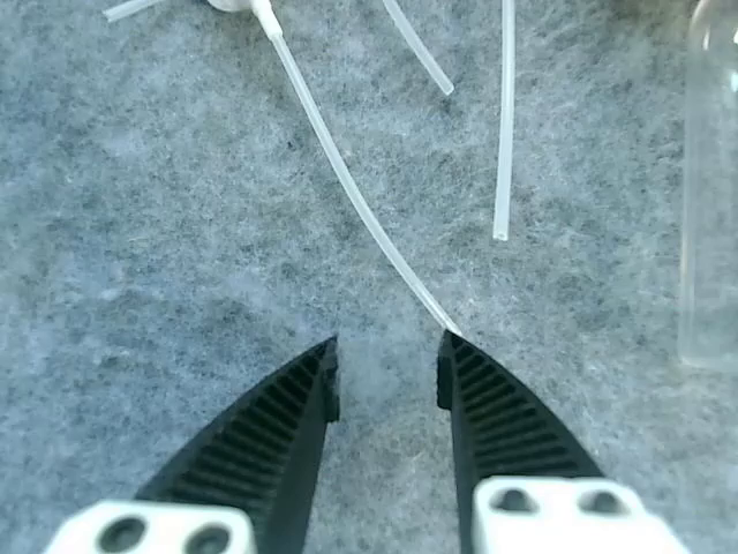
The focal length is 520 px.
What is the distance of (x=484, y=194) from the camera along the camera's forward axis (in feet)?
0.454

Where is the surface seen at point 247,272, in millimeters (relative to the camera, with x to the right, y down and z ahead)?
(-33, -1, 141)

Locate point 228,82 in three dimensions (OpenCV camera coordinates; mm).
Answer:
(-38, -54, 145)

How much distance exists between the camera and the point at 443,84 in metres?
0.141

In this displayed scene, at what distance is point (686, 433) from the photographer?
13.1cm

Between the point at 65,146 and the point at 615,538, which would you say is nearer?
the point at 615,538

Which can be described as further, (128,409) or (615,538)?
(128,409)

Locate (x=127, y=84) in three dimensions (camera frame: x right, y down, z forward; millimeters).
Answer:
(-67, -53, 146)

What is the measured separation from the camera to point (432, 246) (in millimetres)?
138

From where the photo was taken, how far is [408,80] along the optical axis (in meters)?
0.142

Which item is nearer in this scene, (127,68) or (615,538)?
(615,538)

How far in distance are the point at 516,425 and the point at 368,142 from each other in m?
0.084

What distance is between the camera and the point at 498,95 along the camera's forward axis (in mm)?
140

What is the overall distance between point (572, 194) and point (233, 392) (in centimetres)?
10.4

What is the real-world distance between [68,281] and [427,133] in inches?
4.17

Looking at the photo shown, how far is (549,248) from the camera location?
13.6 cm

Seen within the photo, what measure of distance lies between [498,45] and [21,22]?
136 millimetres

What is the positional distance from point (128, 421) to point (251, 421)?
6.4 cm

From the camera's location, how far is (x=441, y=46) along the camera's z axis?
142 mm

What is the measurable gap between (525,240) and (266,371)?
76mm

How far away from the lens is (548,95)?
0.457 feet
